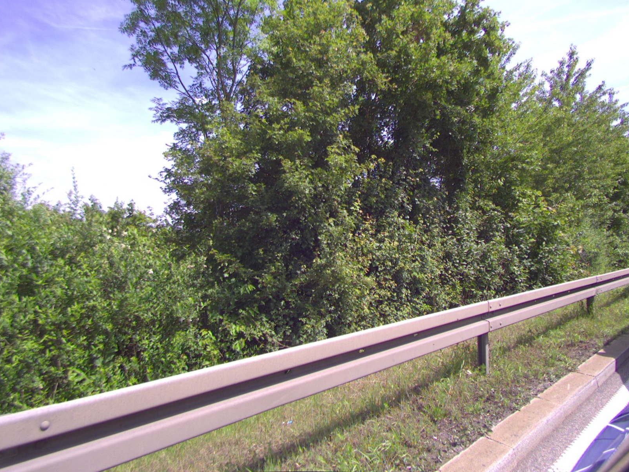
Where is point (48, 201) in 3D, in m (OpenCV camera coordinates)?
(-2.89, -0.36, 4.17)

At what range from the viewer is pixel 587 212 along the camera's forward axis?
13948mm

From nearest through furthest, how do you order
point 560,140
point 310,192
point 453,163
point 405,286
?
point 310,192
point 405,286
point 453,163
point 560,140

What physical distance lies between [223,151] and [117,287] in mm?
2278

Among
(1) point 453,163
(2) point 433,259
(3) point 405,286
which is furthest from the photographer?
(1) point 453,163

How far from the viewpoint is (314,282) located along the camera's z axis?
5.44 metres

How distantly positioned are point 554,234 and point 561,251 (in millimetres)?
1600

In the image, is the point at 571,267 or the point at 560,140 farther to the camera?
the point at 560,140

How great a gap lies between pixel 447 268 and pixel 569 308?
92.1 inches

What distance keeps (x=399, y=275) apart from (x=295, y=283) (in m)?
2.21

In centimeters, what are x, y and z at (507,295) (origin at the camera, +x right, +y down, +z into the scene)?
(438, 129, 896)

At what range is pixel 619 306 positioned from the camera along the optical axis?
7.61 m

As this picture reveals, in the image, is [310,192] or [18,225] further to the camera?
[310,192]

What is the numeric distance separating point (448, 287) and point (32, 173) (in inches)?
279

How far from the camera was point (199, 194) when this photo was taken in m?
5.25

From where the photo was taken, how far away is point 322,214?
5609 millimetres

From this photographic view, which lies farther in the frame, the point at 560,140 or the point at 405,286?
the point at 560,140

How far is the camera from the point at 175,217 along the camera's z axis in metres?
8.95

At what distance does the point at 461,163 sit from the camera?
8.77 metres

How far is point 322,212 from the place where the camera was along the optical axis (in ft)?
19.1

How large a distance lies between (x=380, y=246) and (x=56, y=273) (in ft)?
15.6

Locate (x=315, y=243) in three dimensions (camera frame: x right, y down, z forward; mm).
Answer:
(14, 109, 5849)

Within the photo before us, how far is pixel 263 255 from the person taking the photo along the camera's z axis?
5.27m
